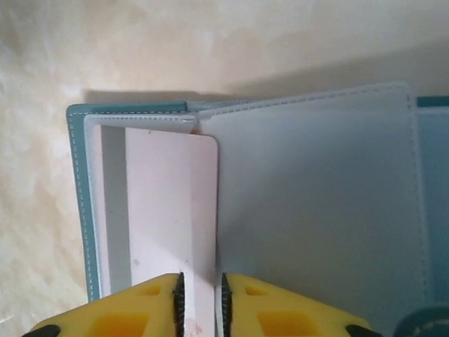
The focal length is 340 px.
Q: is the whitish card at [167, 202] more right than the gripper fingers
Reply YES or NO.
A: NO
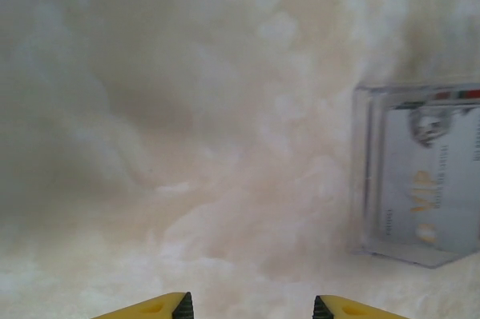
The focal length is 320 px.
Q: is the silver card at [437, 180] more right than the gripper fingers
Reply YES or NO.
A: YES
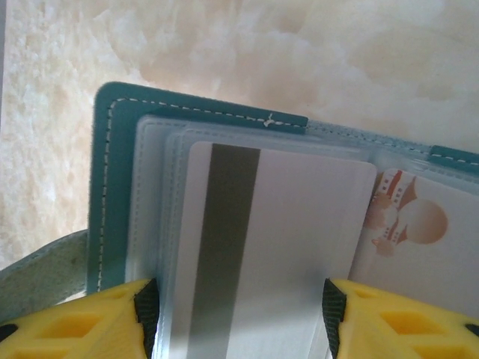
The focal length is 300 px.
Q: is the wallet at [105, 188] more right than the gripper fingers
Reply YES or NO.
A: NO
